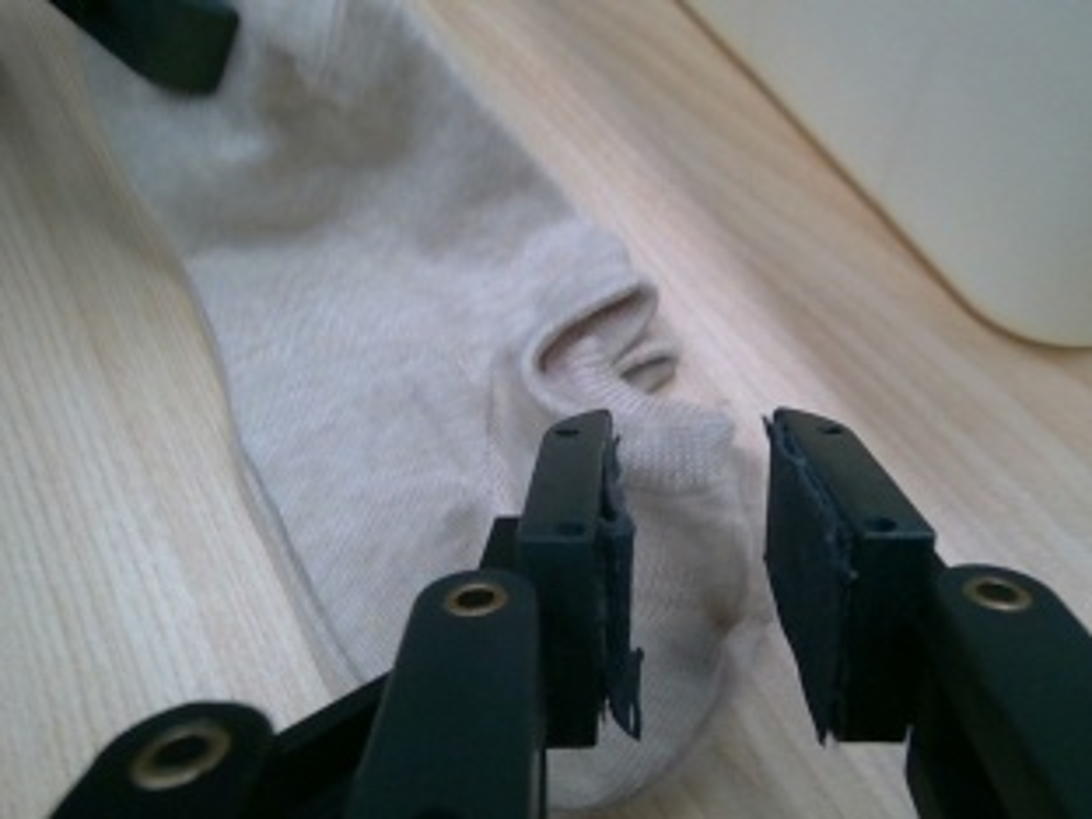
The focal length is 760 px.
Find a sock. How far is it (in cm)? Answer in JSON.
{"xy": [397, 351], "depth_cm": 15.0}
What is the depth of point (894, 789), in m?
0.122
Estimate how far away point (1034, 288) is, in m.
0.151
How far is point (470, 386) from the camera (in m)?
0.146
